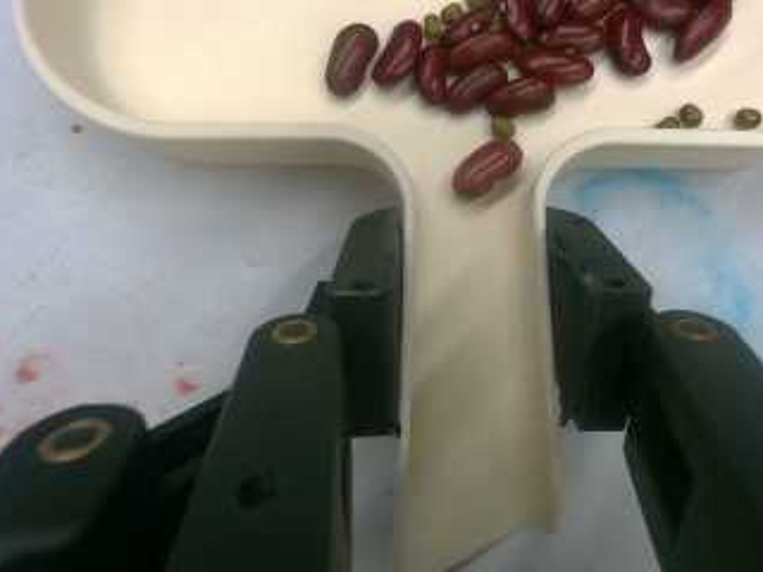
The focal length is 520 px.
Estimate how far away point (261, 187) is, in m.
0.113
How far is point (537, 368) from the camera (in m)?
0.098
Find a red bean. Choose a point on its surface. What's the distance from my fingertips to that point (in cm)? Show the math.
Where the fingertips would meet: at (464, 263), depth ≈ 10.8 cm
Red bean: at (492, 163), depth ≈ 10.1 cm
Ahead = object depth − fingertip depth = 10.1 − 10.8 = -0.7 cm
Right of the fingertips ≈ 0.5 cm
Down from the fingertips ≈ -1.9 cm
Distance = √(ahead² + right² + down²) = √((-0.7)² + 0.5² + (-1.9)²) = 2.1 cm
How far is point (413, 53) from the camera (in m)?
0.107
